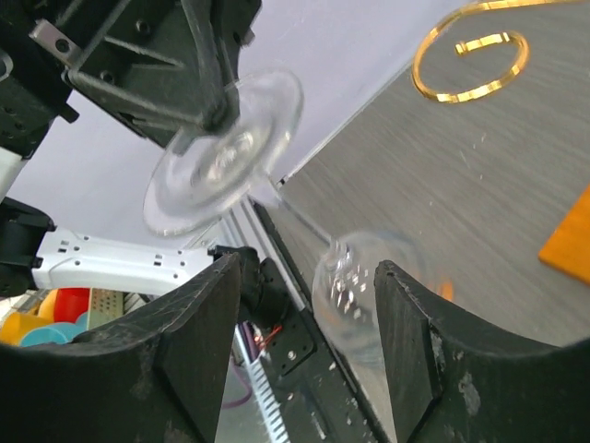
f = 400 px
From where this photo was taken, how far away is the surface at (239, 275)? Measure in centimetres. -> 16
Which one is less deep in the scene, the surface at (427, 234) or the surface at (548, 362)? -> surface at (548, 362)
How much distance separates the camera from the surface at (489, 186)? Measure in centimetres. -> 50
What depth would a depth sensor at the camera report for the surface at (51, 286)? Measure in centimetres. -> 45
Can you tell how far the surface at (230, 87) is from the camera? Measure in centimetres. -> 16
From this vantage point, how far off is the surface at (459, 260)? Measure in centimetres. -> 48
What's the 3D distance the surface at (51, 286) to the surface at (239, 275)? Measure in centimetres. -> 39
